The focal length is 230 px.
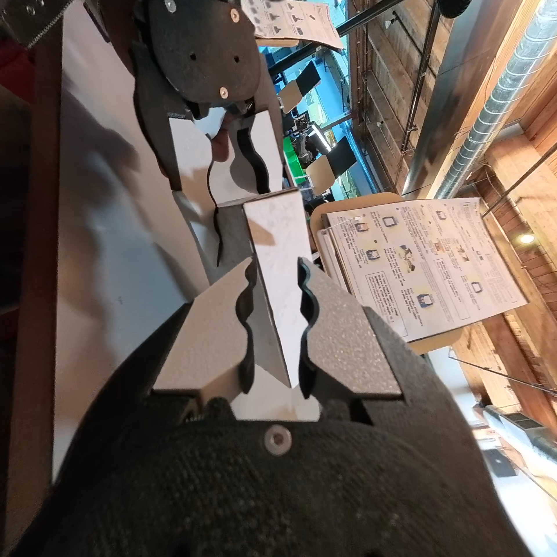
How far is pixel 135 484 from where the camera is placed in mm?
44

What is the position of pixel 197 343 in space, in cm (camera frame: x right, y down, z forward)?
(-2.7, 2.1, 7.7)

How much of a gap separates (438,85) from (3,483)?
3.57 metres

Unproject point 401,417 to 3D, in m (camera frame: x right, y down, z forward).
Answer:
(0.030, 0.034, 0.058)

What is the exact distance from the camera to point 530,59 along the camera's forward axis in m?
1.76

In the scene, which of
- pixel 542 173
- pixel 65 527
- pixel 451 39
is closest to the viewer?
pixel 65 527

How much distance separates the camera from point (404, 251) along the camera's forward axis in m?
0.48

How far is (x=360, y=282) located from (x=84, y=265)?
1.340 ft

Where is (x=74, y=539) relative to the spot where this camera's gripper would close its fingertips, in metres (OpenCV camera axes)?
(-0.033, 0.057, -0.115)

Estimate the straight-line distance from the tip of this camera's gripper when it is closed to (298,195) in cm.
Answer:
5.1

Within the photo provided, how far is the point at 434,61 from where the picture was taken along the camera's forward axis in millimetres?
3654

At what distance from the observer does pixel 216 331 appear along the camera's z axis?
82 mm

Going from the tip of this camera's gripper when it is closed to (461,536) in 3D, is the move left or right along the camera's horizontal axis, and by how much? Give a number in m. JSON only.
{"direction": "right", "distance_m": 0.030}

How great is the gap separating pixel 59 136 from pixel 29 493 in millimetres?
203

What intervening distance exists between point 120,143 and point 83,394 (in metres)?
0.21

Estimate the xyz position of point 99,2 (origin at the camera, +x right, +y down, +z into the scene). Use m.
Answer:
(-0.107, -0.165, 0.140)

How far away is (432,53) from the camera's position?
139.91 inches

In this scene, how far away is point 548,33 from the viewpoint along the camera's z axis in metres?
1.60

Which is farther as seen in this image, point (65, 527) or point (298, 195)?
point (298, 195)

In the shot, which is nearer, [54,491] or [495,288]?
[54,491]

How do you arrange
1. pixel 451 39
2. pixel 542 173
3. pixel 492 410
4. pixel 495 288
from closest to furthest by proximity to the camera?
pixel 495 288 → pixel 451 39 → pixel 542 173 → pixel 492 410

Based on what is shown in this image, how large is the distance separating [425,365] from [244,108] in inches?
7.40

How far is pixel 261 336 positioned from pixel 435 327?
0.40 m

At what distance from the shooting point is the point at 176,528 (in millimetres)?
39

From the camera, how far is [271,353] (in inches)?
7.54

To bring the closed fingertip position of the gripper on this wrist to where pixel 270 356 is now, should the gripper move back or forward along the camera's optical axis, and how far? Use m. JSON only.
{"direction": "forward", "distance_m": 0.041}

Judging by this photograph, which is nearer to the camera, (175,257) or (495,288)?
(175,257)
